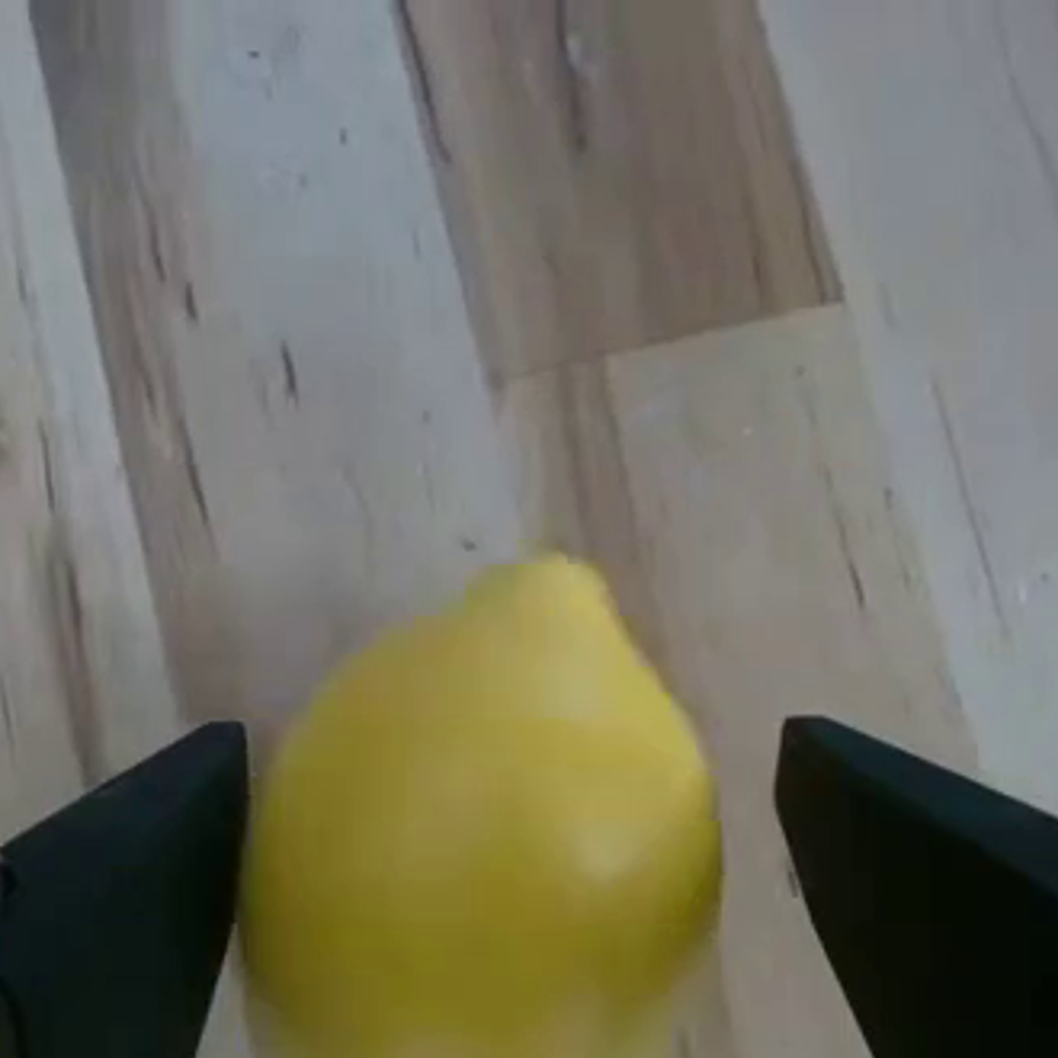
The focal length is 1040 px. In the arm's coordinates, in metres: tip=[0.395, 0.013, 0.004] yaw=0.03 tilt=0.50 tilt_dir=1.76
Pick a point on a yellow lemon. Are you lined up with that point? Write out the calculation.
Yellow lemon: pixel (482, 860)
Going straight down, the gripper lands at: (535, 753)
Offset right in the picture ≈ -0.005 m
Offset up in the picture ≈ -0.008 m
Picture right, in the arm's axes = (cos(yaw), sin(yaw)) = (cos(0.03), sin(0.03)) = (1.000, 0.030)
Picture up, in the arm's axes = (-sin(yaw), cos(yaw)) = (-0.030, 1.000)
Move = offset right · picture right + offset up · picture up = -0.005 · (1.000, 0.030) + (-0.008) · (-0.030, 1.000) = (-0.005, -0.008) m
New position = tip + move = (0.395, 0.013) + (-0.005, -0.008) = (0.390, 0.005) m
Length of the move = √((-0.005)² + (-0.008)²) = 0.009 m
Lined up (within 0.02 m)? 0.009 < 0.02, so yes
